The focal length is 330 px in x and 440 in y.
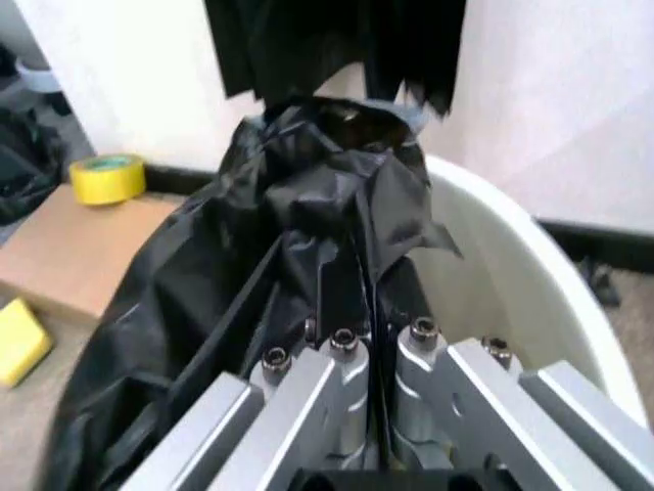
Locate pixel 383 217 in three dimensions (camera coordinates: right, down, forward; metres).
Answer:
(0.024, -0.009, 0.130)

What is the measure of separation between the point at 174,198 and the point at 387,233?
660 millimetres

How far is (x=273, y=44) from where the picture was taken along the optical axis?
0.361 metres

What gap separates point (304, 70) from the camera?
40.2cm

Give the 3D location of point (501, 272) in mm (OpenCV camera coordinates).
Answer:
(118, 12, 217)

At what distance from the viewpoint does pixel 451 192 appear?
0.229 metres

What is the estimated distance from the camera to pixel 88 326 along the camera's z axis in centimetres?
50.6

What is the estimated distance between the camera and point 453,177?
0.744 feet

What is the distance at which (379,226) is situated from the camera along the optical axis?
5.02 inches

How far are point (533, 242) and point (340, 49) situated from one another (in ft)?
1.000

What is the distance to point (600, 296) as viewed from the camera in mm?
438

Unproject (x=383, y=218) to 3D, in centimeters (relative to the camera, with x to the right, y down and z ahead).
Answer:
(2.4, -0.9, 12.9)

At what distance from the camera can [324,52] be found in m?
0.403

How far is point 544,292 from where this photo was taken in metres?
0.187
